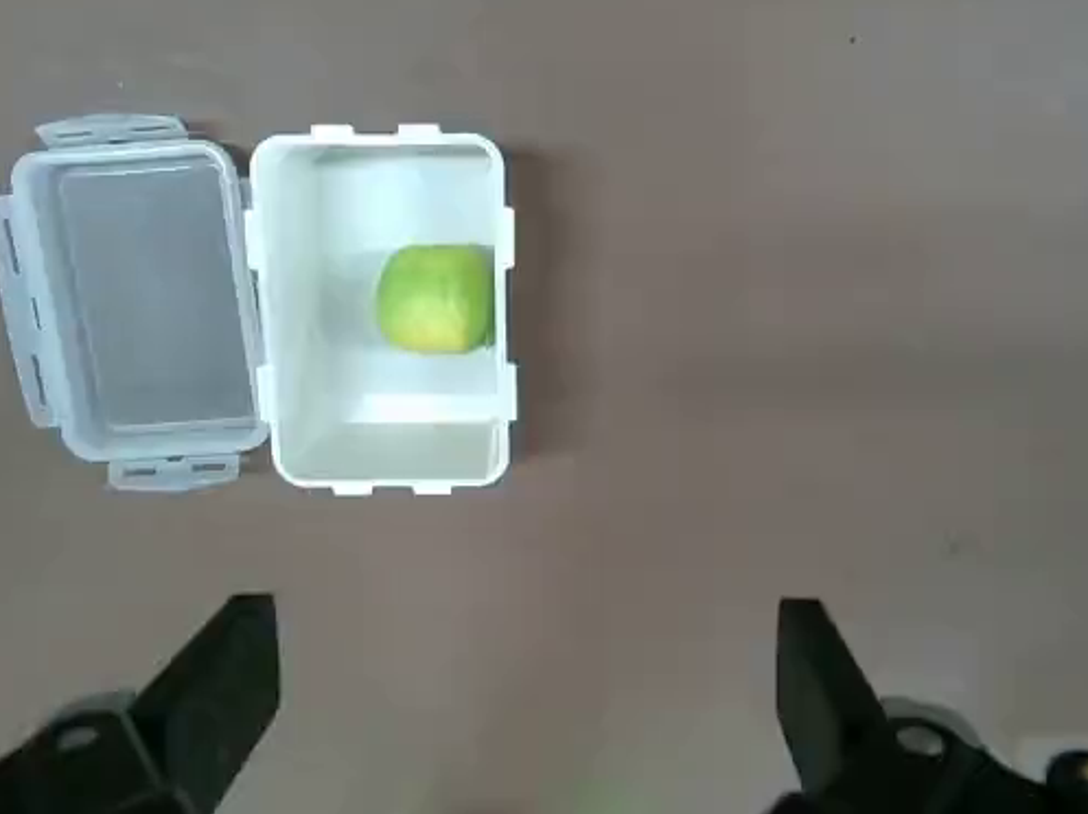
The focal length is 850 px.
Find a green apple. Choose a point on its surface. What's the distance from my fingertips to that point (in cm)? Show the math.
Where the fingertips would meet: at (532, 611), depth ≈ 15.6 cm
Green apple: at (436, 296), depth ≈ 53.2 cm
Ahead = object depth - fingertip depth = 53.2 - 15.6 = 37.6 cm
Right of the fingertips ≈ -8.0 cm
Down from the fingertips ≈ -7.5 cm
Distance = sqrt(ahead^2 + right^2 + down^2) = sqrt(37.6^2 + (-8.0)^2 + (-7.5)^2) = 39.2 cm
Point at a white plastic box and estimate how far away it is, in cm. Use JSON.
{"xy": [382, 454], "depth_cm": 58.2}
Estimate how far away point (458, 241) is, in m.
0.608
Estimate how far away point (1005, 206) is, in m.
0.611
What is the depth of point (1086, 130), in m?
0.602
